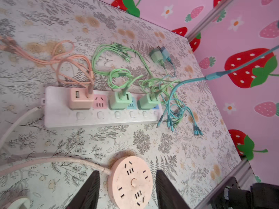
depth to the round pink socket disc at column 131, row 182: 9.8 inches
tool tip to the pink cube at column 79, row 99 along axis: 5.1 inches
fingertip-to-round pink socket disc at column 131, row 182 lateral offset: right 0.4 inches
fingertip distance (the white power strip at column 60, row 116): 7.3 inches
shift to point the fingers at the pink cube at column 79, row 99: left 3.3 inches, then up 0.4 inches
